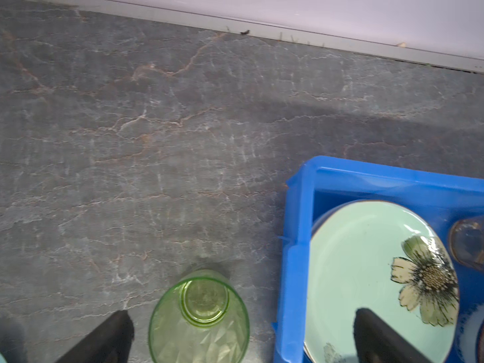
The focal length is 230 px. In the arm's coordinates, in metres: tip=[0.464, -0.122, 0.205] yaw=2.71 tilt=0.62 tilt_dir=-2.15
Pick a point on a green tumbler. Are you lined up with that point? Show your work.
Green tumbler: at (199, 322)
Where the gripper would land if lowered straight down: (223, 278)
Gap right in the image ≈ -0.020 m
Gap up in the image ≈ -0.032 m
Image right, in the arm's axes = (cos(yaw), sin(yaw)) = (cos(2.71), sin(2.71)) = (-0.908, 0.418)
Image up, in the arm's axes = (-sin(yaw), cos(yaw)) = (-0.418, -0.908)
Move = gap right × image right + gap up × image up = -0.020 × (-0.908, 0.418) + (-0.032) × (-0.418, -0.908) = (0.032, 0.021) m
Goal = tip + move = (0.464, -0.122) + (0.032, 0.021) = (0.496, -0.101) m
Length of the move = √(0.032² + 0.021²) = 0.038 m
Lined up (within 0.02 m)? 0.038 ≥ 0.02, so no
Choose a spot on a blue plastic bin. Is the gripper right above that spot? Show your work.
Blue plastic bin: at (330, 182)
Where the gripper would land if lowered straight down: (223, 278)
Gap right in the image ≈ 0.117 m
Gap up in the image ≈ 0.086 m
Image right, in the arm's axes = (cos(yaw), sin(yaw)) = (cos(2.71), sin(2.71)) = (-0.908, 0.418)
Image up, in the arm's axes = (-sin(yaw), cos(yaw)) = (-0.418, -0.908)
Move = gap right × image right + gap up × image up = 0.117 × (-0.908, 0.418) + 0.086 × (-0.418, -0.908) = (-0.142, -0.029) m
Goal = tip + move = (0.464, -0.122) + (-0.142, -0.029) = (0.322, -0.151) m
Length of the move = √((-0.142)² + (-0.029)²) = 0.145 m
Lined up (within 0.02 m)? 0.145 ≥ 0.02, so no
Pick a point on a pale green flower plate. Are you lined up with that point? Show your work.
Pale green flower plate: at (381, 267)
Where the gripper would land if lowered straight down: (223, 278)
Gap right in the image ≈ 0.190 m
Gap up in the image ≈ -0.003 m
Image right, in the arm's axes = (cos(yaw), sin(yaw)) = (cos(2.71), sin(2.71)) = (-0.908, 0.418)
Image up, in the arm's axes = (-sin(yaw), cos(yaw)) = (-0.418, -0.908)
Move = gap right × image right + gap up × image up = 0.190 × (-0.908, 0.418) + (-0.003) × (-0.418, -0.908) = (-0.171, 0.082) m
Goal = tip + move = (0.464, -0.122) + (-0.171, 0.082) = (0.293, -0.040) m
Length of the move = √((-0.171)² + 0.082²) = 0.190 m
Lined up (within 0.02 m)? 0.190 ≥ 0.02, so no
